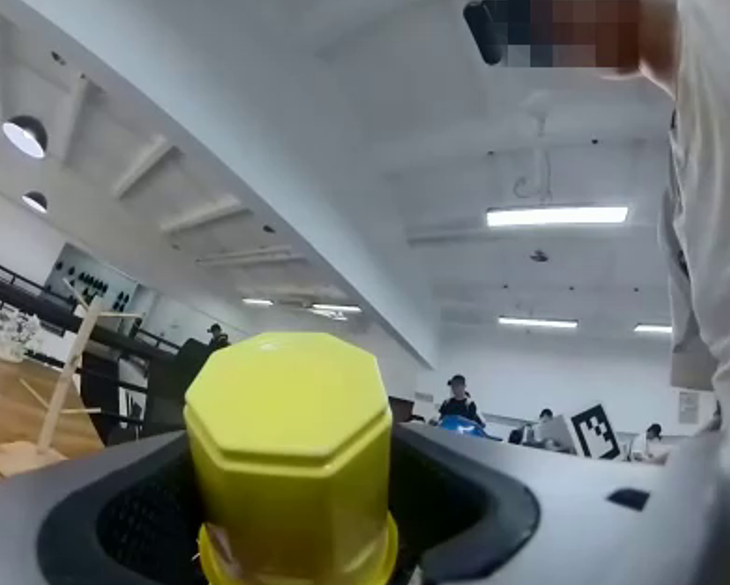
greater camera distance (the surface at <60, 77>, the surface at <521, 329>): the surface at <521, 329>
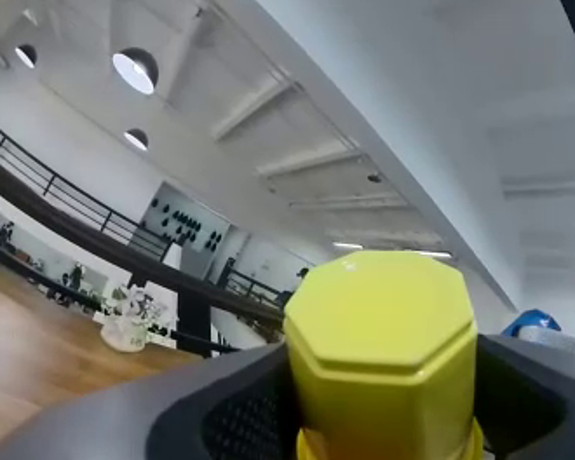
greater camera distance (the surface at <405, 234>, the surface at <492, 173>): the surface at <405, 234>
